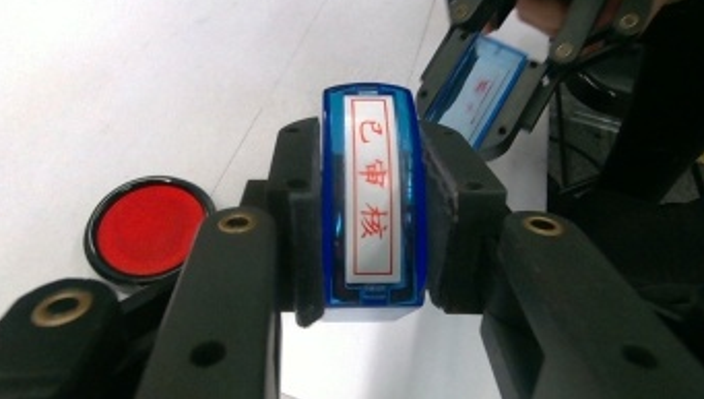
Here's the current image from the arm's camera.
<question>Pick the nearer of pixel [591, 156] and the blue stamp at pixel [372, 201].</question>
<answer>The blue stamp at pixel [372, 201].</answer>
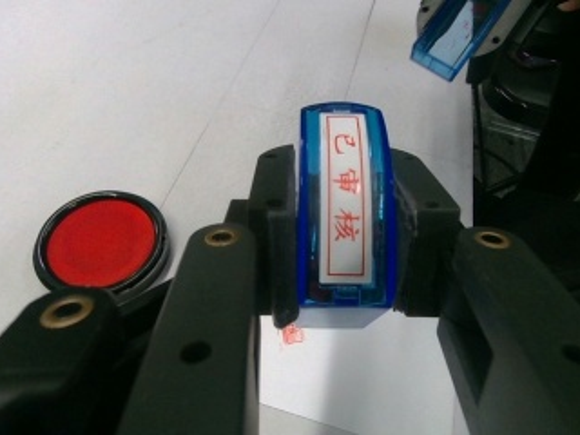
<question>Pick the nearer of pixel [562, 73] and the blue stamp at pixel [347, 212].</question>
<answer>The blue stamp at pixel [347, 212].</answer>
